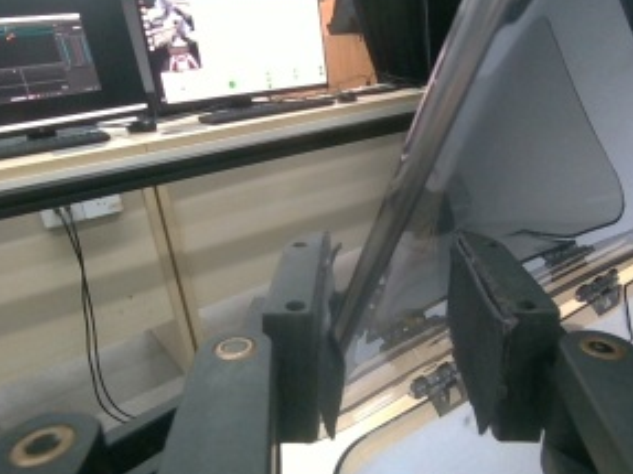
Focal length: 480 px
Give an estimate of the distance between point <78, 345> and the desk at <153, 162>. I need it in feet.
2.0 ft
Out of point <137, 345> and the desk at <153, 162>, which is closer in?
the desk at <153, 162>
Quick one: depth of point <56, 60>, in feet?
4.5 ft
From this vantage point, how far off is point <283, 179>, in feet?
4.8 ft
